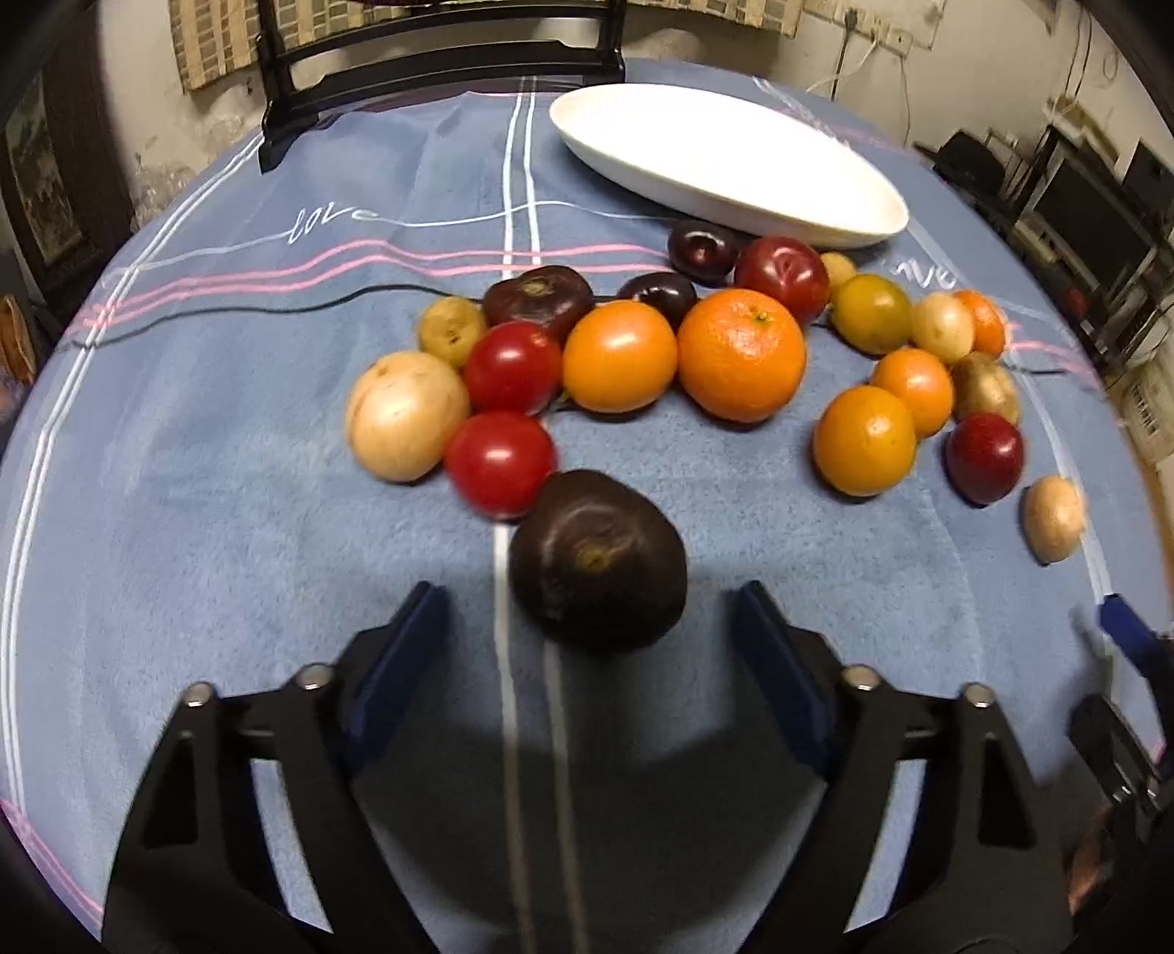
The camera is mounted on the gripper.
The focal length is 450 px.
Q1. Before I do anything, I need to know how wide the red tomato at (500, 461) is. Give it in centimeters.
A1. Probably around 3 cm.

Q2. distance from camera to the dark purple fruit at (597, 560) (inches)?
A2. It's roughly 4 in from the lens.

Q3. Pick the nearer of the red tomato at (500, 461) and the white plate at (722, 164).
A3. The closer one is the red tomato.

